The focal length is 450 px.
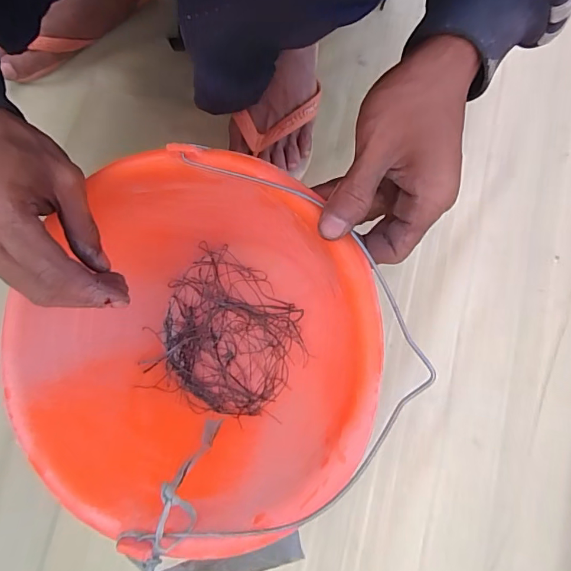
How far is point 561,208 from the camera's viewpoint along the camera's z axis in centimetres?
48.4

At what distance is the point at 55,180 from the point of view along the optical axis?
0.229 metres

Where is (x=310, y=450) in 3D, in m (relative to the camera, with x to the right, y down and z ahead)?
(0.013, 0.096, 0.280)

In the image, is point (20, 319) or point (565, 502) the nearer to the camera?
point (20, 319)

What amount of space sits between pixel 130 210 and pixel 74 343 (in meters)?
0.111

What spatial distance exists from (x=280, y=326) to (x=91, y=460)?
0.182 m

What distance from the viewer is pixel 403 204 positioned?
0.242 meters

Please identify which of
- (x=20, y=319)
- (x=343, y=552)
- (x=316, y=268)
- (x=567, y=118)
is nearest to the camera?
(x=20, y=319)

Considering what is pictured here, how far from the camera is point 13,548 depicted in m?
0.426

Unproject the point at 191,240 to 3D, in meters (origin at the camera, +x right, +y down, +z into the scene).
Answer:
(-0.087, -0.043, 0.396)

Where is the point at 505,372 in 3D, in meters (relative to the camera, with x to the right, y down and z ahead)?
(0.210, 0.080, 0.460)

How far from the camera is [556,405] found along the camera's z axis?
461mm

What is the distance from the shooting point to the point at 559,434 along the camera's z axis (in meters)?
0.459

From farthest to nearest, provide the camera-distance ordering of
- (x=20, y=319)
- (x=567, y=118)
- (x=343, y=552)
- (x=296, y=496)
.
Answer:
(x=567, y=118) > (x=343, y=552) > (x=20, y=319) > (x=296, y=496)

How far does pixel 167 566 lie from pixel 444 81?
30.4cm

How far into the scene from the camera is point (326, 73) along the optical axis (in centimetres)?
49.8

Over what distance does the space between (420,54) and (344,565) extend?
431 millimetres

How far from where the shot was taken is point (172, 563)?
10.54 inches

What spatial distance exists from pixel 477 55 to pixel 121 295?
222mm

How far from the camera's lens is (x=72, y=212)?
0.241 m

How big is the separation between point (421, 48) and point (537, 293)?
0.330 meters

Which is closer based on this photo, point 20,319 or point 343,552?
point 20,319
